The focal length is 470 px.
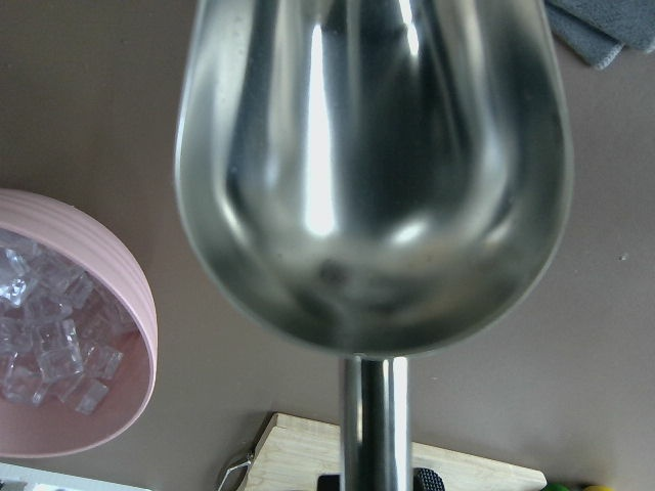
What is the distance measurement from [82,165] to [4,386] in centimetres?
17.4

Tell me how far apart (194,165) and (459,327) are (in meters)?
0.080

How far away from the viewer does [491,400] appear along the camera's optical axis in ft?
1.572

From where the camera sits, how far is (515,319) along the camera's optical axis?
0.424 metres

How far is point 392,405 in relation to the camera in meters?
0.103

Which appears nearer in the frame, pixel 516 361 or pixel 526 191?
pixel 526 191

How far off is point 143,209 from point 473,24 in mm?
275

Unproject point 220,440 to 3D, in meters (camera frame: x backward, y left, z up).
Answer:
(-0.485, 0.111, -0.202)

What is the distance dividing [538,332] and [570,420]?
143 millimetres

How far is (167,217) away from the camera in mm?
350

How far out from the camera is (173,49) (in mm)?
291

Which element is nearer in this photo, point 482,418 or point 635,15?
point 635,15

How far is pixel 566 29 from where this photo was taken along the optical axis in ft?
0.979

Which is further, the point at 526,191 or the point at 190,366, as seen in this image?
the point at 190,366

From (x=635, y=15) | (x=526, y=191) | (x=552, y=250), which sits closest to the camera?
(x=526, y=191)

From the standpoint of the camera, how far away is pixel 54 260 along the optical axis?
29.6 centimetres

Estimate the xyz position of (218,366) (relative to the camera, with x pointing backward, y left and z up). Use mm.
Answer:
(-432, 100, -112)

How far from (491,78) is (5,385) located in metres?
0.385

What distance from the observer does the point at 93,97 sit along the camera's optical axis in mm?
303

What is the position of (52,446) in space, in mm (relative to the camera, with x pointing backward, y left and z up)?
(-331, 194, -142)

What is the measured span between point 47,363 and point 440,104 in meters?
0.342

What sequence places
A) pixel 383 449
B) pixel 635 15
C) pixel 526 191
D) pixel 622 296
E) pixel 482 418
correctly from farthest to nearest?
pixel 482 418, pixel 622 296, pixel 635 15, pixel 526 191, pixel 383 449

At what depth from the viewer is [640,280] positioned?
1.344 ft
